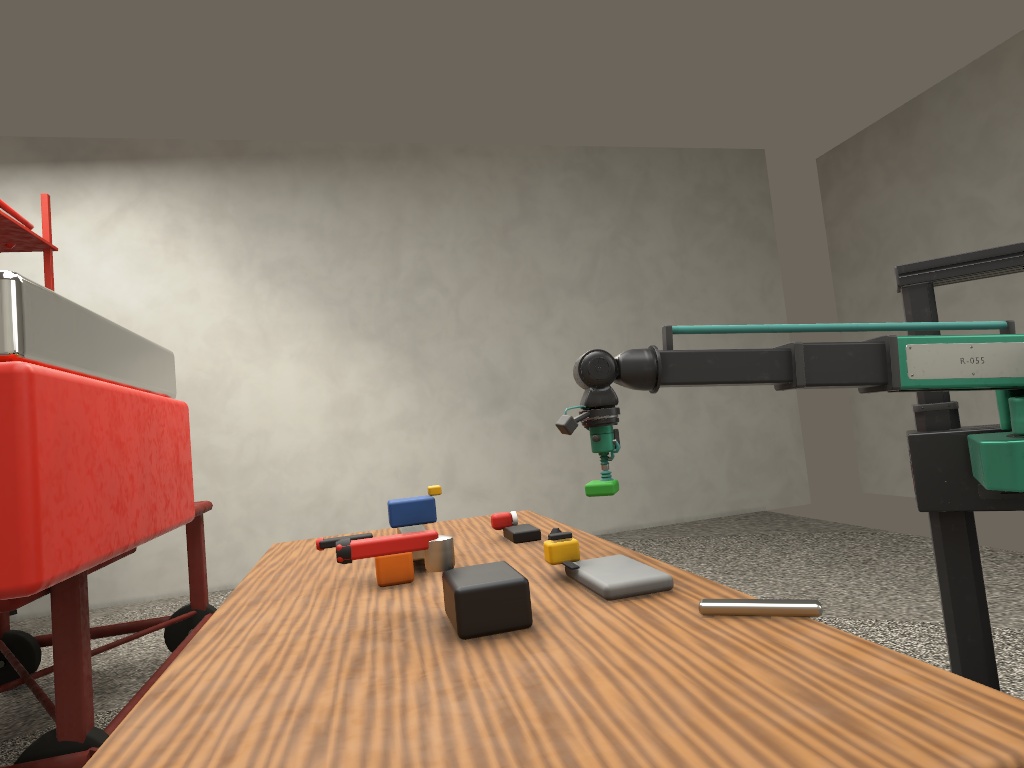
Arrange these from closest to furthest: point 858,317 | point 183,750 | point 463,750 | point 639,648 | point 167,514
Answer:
point 463,750
point 183,750
point 639,648
point 167,514
point 858,317

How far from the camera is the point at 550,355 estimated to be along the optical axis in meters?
5.324

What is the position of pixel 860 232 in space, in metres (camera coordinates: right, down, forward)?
(3.305, -1.437, 5.938)

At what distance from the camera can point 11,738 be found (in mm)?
2318

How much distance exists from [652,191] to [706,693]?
567.3 centimetres

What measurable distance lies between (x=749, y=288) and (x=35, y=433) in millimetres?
5663

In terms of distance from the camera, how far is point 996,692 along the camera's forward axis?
474 mm

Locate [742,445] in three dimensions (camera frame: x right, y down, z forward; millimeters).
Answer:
(2091, 558, 5681)

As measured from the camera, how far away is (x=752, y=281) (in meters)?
5.869

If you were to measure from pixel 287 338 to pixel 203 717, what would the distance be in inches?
178.82

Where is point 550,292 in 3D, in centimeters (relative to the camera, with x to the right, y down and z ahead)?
(33.1, -78.6, 537.8)

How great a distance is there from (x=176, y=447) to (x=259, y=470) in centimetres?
254.2

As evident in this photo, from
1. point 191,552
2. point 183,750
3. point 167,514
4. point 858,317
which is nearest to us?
point 183,750

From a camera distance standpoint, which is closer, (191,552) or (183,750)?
(183,750)

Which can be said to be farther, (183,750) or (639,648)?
(639,648)

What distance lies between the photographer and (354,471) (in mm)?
4853

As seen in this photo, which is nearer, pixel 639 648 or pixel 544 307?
pixel 639 648

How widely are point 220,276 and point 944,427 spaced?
4.720 meters

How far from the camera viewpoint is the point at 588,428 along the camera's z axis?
108.1cm

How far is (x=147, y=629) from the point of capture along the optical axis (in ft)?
9.132

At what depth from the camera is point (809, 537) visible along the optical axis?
4.382 meters

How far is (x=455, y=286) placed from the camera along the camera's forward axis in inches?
204.05

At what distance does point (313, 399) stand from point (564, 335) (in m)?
2.123
